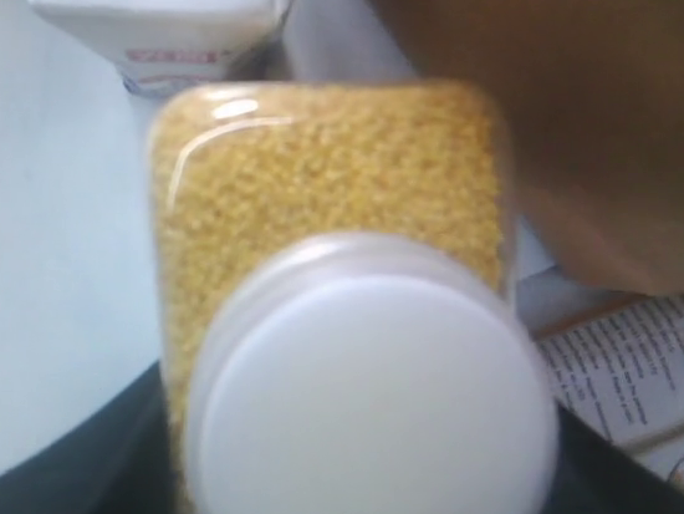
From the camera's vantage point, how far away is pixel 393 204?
0.290ft

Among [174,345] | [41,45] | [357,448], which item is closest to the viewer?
[357,448]

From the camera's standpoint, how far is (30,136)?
0.202m

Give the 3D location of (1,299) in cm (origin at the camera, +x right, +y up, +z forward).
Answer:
(-11.1, -1.4, 20.4)

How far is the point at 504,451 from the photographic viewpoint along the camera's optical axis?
0.068m

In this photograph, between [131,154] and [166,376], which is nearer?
[166,376]

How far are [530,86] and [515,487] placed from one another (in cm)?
10.0

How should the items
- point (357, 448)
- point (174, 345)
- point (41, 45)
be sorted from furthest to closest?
point (41, 45) > point (174, 345) > point (357, 448)

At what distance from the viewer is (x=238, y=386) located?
0.066 metres

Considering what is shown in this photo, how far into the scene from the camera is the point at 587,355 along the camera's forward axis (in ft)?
0.691

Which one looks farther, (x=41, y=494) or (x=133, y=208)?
(x=133, y=208)

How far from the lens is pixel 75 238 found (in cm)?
20.6

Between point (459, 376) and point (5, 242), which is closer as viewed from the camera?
point (459, 376)

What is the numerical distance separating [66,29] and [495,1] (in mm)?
85

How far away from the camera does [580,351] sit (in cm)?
21.2

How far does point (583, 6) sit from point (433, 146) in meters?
0.041

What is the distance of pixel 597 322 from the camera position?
216mm

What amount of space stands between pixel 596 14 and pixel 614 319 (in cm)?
14.0

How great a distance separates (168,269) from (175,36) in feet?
0.172

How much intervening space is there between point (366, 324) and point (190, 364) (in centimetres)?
3.3

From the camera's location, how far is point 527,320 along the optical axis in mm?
227

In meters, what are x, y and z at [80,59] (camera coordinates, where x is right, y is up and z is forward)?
(-0.086, 0.065, 0.203)

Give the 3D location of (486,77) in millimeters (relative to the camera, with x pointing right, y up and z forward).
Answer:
(38, 47, 159)
